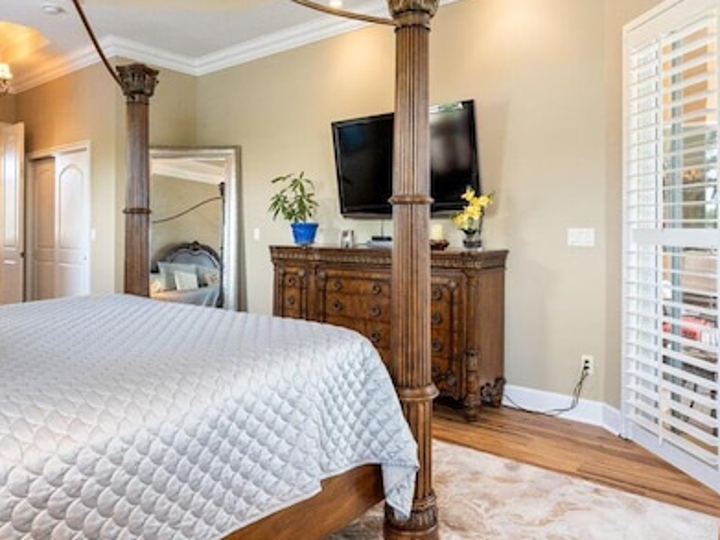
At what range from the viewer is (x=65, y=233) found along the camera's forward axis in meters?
5.52

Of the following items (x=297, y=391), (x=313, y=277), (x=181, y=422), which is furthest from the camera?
(x=313, y=277)

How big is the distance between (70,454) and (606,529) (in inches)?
75.9

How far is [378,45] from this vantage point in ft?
13.2

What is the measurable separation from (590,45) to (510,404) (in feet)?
7.44

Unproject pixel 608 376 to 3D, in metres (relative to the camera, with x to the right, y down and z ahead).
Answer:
(1.42, 0.60, 3.18)

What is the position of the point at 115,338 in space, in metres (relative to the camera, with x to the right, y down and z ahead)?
(-0.82, 0.22, 1.81)

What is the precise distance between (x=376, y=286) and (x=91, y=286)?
3190mm

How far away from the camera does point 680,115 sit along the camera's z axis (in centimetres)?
264

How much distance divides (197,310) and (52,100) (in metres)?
4.63

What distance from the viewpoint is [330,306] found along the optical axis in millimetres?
3828

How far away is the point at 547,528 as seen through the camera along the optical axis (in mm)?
2145

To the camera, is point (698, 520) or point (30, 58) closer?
point (698, 520)

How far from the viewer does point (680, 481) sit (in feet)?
8.35

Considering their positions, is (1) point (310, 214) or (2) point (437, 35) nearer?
(2) point (437, 35)

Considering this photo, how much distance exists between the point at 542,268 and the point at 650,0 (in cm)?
158

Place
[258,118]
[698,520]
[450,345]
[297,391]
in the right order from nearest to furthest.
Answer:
[297,391]
[698,520]
[450,345]
[258,118]

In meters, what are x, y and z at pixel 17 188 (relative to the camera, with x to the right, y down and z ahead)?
(-3.89, -0.93, 5.98)

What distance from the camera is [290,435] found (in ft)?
5.15

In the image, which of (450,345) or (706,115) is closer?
(706,115)

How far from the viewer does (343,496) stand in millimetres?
1823

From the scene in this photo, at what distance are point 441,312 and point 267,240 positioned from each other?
2.14 meters

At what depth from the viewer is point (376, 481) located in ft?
6.43
